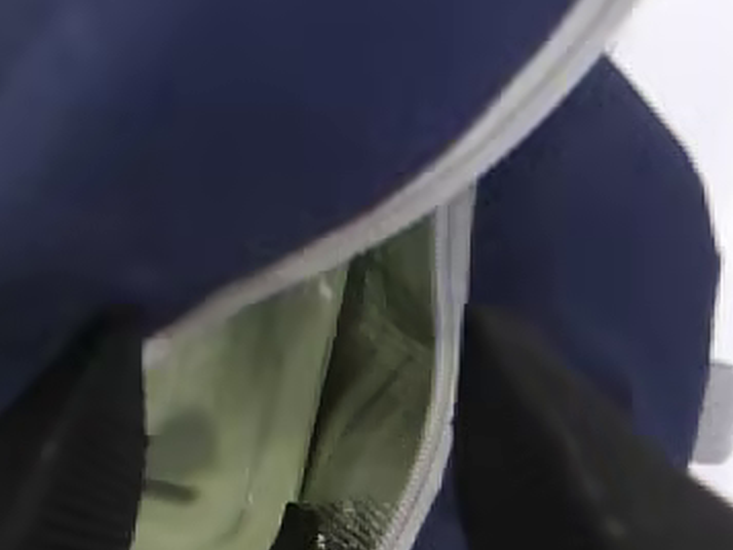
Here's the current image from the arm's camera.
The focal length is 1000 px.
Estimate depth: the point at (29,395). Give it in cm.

10 cm

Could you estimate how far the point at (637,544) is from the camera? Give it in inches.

3 in

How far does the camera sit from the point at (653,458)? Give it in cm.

9 cm

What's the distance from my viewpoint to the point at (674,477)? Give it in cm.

9 cm

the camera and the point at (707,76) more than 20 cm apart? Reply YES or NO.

YES

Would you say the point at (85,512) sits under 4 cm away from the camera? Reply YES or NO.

NO

